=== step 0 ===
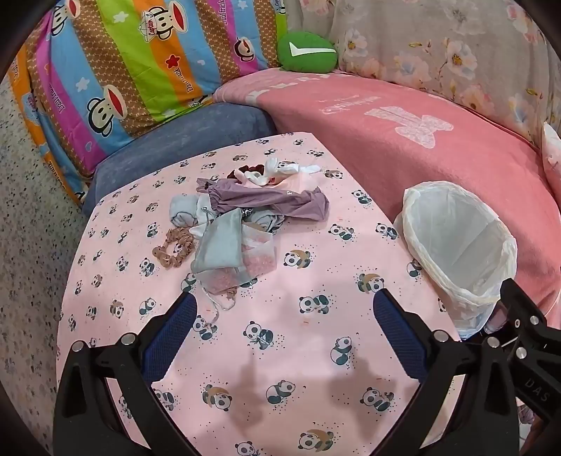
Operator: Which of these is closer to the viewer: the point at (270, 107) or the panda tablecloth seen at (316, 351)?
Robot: the panda tablecloth seen at (316, 351)
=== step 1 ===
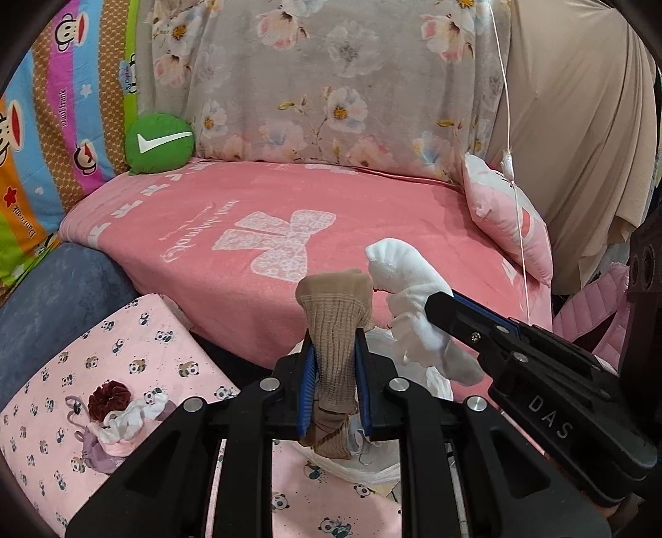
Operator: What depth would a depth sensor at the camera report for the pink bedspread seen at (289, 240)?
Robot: approx. 52.4 centimetres
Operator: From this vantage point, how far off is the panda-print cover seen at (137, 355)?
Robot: approx. 30.7 centimetres
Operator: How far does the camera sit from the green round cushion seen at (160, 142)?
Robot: approx. 80.7 centimetres
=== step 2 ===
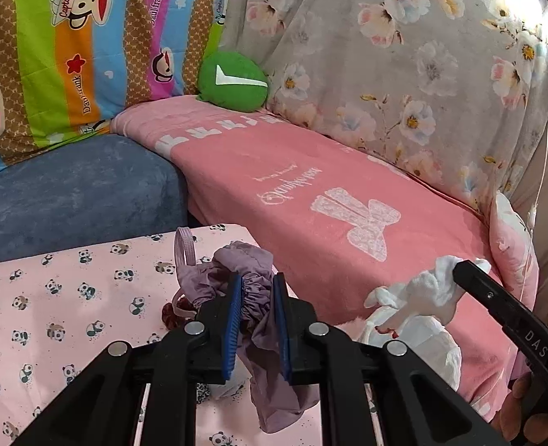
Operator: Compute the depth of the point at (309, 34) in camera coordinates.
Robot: approx. 85.9 centimetres
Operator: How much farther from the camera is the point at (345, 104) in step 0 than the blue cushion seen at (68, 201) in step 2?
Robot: 8.0 centimetres
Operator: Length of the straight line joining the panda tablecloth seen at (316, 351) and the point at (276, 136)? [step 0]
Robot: approx. 49.7 centimetres
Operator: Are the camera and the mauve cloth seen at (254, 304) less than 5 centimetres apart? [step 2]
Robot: no
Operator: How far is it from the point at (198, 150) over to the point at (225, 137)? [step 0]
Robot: approx. 10.8 centimetres
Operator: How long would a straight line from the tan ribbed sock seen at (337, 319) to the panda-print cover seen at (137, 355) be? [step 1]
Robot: approx. 40.5 centimetres
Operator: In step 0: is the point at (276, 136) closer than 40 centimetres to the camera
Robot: no
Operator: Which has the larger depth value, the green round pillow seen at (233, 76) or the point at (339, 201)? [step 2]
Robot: the green round pillow seen at (233, 76)
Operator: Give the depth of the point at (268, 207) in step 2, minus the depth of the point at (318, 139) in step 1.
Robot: -29.2 centimetres
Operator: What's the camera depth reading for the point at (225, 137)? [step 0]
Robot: approx. 68.2 centimetres
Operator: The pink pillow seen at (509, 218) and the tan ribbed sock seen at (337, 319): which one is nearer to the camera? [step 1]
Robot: the tan ribbed sock
